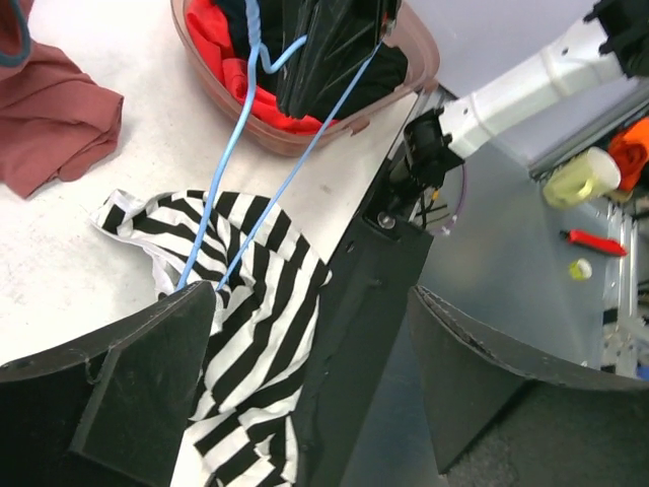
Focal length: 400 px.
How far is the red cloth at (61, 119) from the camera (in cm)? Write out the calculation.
Physical size ≈ 14.4 cm
Opposite edges: (61, 52), (61, 179)
Size in pixels = 179 − 52 = 127 px
Distance = focal length × physical size ÷ size in pixels = 400 × 14.4 ÷ 127 = 45.4 cm
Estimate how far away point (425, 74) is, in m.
0.655
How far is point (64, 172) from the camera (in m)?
0.459
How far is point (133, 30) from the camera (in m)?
0.595
